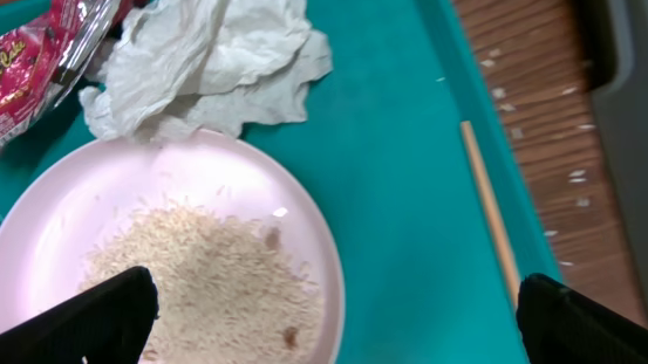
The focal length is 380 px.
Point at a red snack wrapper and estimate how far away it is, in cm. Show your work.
Position in the image: (24, 71)
Edges: (9, 32), (73, 86)
Span in the image = sqrt((73 - 9)^2 + (86 - 32)^2) = 84 px
Real span: about 4.3 cm
Distance from the camera = focal length * real span / span in the image = 380 * 4.3 / 84 = 19.5 cm
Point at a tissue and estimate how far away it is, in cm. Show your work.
Position in the image: (218, 55)
Edges: (87, 123), (305, 12)
Span in the image = sqrt((305 - 87)^2 + (123 - 12)^2) = 245 px
Real span: about 13.2 cm
Distance from the camera = focal length * real span / span in the image = 380 * 13.2 / 245 = 20.5 cm
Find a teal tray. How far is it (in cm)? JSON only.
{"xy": [375, 157], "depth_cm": 23.4}
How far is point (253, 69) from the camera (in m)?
0.210
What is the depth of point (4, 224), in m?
0.198
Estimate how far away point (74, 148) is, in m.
0.224
